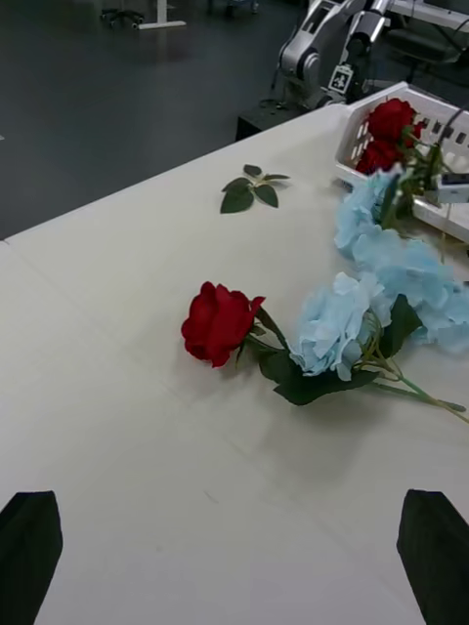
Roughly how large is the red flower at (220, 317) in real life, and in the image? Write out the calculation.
Actual span: about 7.8 cm
Edges: (202, 360), (232, 291)
Span in pixels = sqrt((232 - 202)^2 + (360 - 291)^2) = 75 px
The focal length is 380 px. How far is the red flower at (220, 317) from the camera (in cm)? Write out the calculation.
Depth = focal length * actual span / span in pixels = 380 * 7.8 / 75 = 39.5 cm
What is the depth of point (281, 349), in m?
0.411
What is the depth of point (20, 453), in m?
0.323
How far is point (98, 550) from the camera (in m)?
0.286
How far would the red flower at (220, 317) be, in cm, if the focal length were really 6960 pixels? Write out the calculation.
Depth = focal length * actual span / span in pixels = 6960 * 7.8 / 75 = 723.8 cm
